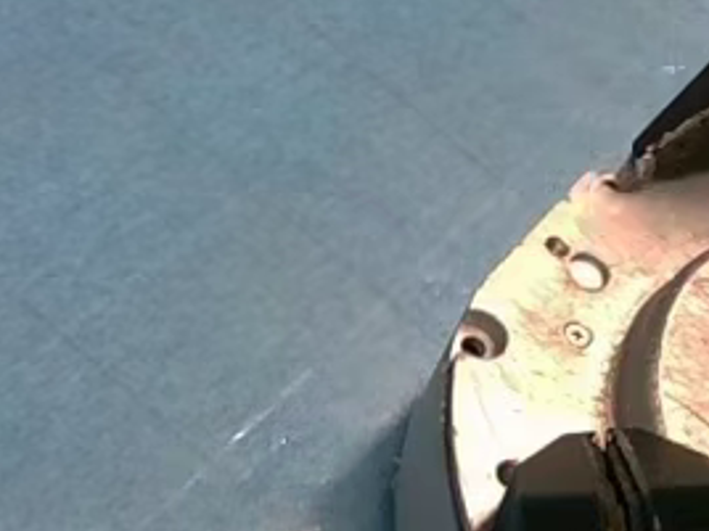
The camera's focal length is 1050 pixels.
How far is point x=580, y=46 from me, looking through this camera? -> Somewhere near 19.9 cm.
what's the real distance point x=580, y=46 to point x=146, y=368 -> Roughly 10.5 cm.
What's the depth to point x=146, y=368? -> The camera is 14.7 cm from point x=146, y=368.
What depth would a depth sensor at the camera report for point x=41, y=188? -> Roughly 15.7 cm from the viewpoint.
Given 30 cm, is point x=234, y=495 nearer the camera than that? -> Yes
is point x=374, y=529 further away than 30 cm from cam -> No
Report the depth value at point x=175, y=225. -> Roughly 15.9 cm.
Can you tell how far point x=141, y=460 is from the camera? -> It's roughly 14.1 cm from the lens.
